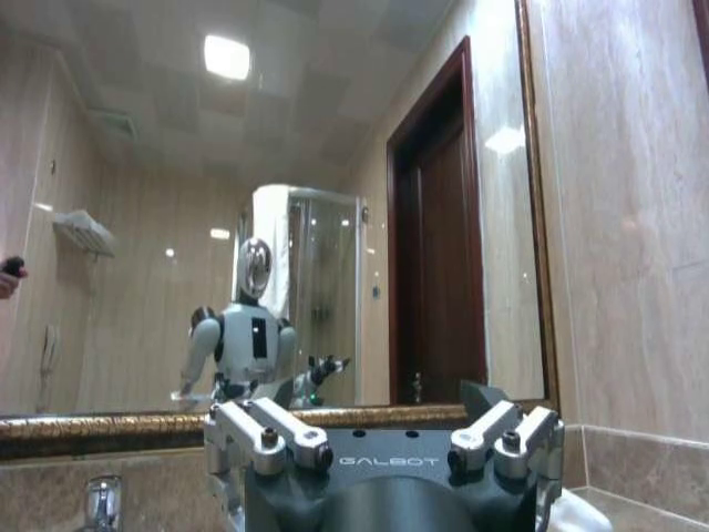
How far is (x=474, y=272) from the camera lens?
1.39 m

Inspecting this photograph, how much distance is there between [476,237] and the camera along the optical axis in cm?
138.7

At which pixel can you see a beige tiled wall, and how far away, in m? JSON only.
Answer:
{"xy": [619, 222], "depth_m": 0.915}

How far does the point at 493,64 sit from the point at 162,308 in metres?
2.12

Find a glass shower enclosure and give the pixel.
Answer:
[321,300]

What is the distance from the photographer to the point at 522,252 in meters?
1.18

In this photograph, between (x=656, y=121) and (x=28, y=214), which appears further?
(x=656, y=121)

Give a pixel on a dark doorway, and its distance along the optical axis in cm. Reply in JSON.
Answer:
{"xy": [437, 255], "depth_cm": 166.3}

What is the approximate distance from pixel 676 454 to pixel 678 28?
721 millimetres

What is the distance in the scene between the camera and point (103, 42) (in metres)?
0.84

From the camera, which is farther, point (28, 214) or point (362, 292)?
point (362, 292)

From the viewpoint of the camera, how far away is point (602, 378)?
90.8 cm

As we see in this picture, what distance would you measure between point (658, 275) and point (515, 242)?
43.5 cm

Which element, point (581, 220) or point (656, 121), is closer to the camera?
point (656, 121)

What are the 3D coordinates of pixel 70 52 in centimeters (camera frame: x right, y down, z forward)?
(-66.0, -36.4, 81.5)

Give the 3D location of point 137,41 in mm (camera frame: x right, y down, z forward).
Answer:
(-529, -400, 850)

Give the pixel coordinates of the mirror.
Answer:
(278, 222)

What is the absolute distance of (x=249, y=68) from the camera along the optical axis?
87.0cm

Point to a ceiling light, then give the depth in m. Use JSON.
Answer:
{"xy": [228, 57], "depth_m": 0.860}

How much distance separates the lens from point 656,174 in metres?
0.85

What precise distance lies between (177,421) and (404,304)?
1.41m

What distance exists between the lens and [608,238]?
0.94 meters
